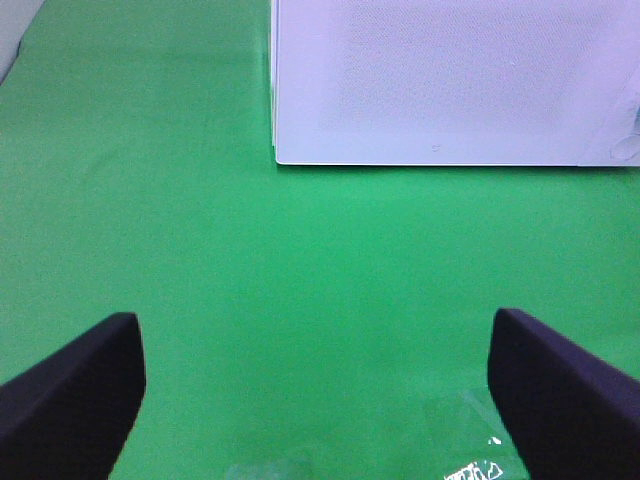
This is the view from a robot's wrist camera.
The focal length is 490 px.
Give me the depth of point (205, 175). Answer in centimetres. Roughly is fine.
54 cm
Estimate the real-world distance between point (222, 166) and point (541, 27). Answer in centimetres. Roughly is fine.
35 cm
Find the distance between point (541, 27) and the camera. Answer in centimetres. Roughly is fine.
45 cm
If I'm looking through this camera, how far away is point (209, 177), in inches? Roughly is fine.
21 in
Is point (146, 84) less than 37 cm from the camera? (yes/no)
no
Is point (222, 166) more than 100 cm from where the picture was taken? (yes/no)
no
